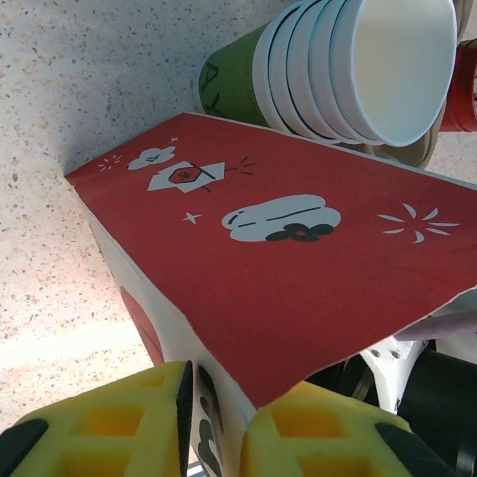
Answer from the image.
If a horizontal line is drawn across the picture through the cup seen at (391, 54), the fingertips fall below it.
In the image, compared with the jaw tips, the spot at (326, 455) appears lower.
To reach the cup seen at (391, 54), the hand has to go right.
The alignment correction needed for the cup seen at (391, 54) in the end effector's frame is 9.8 centimeters right and 6.7 centimeters up.
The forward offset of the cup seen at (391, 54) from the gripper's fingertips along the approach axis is 16.8 centimeters.
